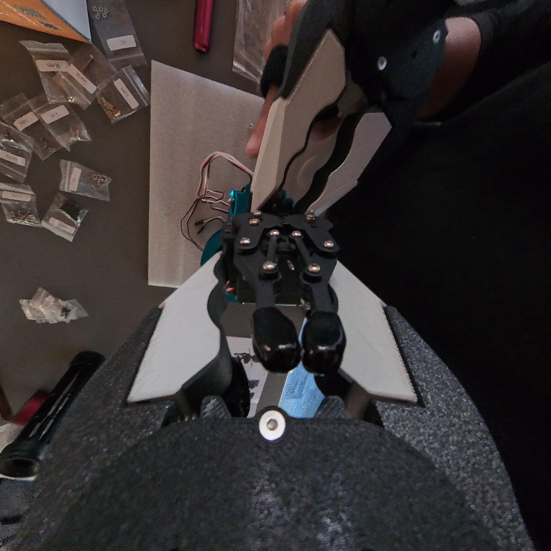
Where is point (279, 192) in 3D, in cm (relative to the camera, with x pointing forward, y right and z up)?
(14.2, 0.2, 5.1)

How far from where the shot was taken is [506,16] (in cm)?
22.4

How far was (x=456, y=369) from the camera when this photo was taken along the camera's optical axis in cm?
19.6

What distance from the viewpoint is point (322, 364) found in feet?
0.22

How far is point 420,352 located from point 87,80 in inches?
16.72

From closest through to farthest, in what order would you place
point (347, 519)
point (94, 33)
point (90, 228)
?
point (347, 519) → point (94, 33) → point (90, 228)

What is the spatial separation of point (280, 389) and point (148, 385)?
0.60 m

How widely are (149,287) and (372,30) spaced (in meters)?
0.43

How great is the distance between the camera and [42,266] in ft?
1.20

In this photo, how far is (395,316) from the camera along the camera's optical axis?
8.7 cm

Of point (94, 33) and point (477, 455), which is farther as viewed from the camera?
point (94, 33)

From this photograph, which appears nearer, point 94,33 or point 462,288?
point 462,288

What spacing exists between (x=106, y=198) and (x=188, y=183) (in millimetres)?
120

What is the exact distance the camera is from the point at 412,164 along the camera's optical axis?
0.30m

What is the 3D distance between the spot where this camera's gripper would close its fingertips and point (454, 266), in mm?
181

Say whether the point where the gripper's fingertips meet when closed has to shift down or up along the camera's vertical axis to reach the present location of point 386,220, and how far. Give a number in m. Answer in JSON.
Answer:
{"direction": "up", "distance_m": 0.059}

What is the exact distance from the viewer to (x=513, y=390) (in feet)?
0.53

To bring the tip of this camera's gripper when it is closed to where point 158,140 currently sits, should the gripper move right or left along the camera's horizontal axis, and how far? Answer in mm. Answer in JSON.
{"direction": "left", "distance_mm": 161}

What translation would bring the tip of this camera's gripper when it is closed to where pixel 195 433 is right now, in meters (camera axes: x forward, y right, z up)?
(-0.103, -0.017, -0.049)

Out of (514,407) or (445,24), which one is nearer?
(445,24)

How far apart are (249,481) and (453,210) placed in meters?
0.30

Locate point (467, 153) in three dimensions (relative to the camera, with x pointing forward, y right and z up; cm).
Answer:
(21.5, 17.9, 11.3)

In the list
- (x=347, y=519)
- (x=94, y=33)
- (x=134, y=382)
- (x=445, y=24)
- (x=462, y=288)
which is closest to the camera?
(x=347, y=519)

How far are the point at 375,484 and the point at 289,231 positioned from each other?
9.8 centimetres

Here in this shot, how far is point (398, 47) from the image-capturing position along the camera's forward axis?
0.13 meters

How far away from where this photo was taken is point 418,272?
247 millimetres

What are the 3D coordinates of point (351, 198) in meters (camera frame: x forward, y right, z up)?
(0.375, 0.124, 0.125)
